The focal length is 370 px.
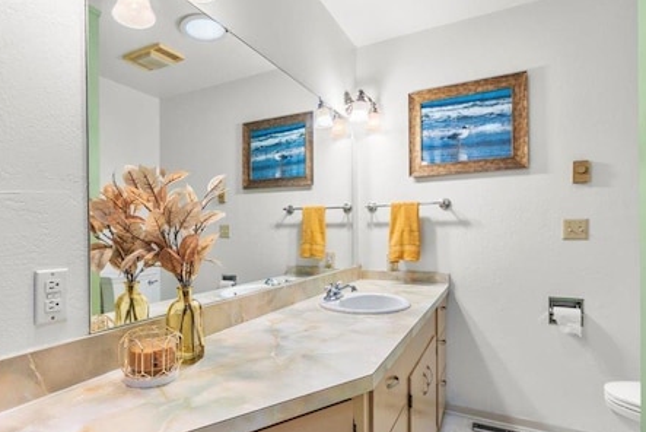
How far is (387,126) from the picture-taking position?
2.56 m

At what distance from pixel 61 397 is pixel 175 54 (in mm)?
1049

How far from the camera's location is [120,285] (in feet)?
3.04

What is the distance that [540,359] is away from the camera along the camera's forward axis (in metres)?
2.21

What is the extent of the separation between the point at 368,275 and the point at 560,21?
181cm

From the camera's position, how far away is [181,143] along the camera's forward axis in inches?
47.7

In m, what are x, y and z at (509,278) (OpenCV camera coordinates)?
(1.06, 0.37, 2.26)

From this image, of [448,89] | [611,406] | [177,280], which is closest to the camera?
[177,280]

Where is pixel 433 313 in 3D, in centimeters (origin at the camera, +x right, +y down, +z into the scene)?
(53, 48, 187)

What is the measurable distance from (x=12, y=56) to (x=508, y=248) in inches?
93.2

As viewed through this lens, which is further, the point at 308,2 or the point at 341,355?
the point at 308,2

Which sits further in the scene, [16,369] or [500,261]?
[500,261]

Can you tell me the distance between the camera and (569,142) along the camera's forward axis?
2186mm

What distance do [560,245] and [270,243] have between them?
63.3 inches

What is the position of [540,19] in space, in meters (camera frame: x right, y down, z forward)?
(1.20, -1.10, 2.27)

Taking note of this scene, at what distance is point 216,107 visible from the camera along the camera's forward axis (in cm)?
140

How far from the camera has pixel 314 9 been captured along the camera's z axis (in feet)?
6.80

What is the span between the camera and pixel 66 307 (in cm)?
77

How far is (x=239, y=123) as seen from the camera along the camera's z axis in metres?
1.54

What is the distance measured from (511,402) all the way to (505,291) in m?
0.64

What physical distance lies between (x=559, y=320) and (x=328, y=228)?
4.34 feet

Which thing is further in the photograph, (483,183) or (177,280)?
(483,183)

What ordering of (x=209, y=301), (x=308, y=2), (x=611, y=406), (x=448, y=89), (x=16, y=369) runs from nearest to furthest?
(x=16, y=369), (x=209, y=301), (x=611, y=406), (x=308, y=2), (x=448, y=89)
